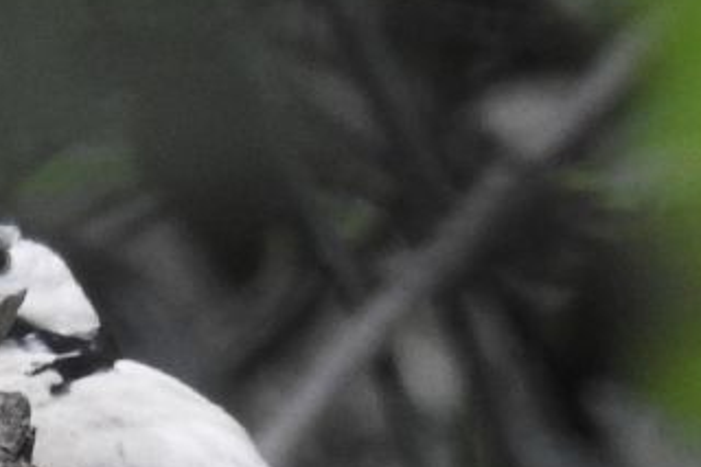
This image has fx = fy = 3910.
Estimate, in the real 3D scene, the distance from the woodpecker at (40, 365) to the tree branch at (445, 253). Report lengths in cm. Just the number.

18.9

